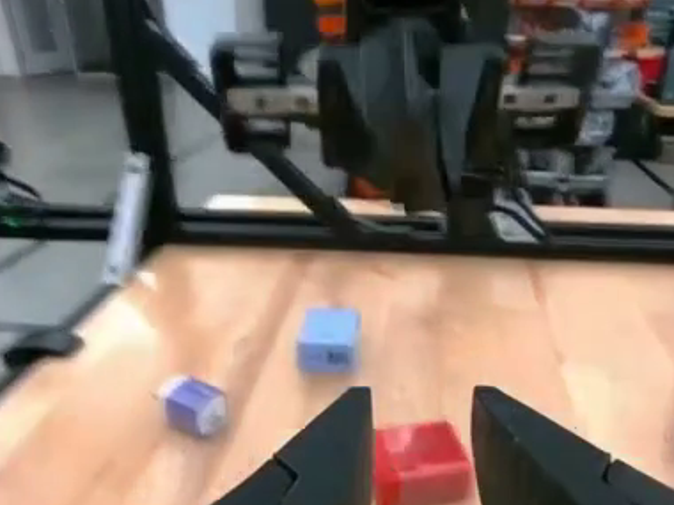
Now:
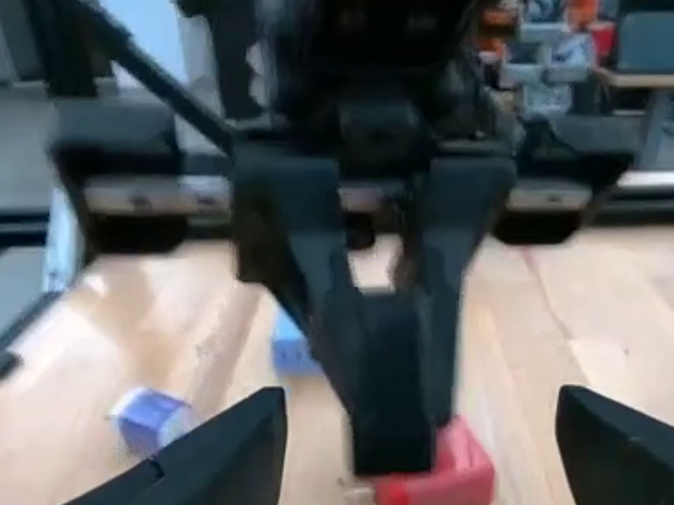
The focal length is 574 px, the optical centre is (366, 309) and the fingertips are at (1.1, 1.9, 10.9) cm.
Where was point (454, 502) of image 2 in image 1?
[434, 491]
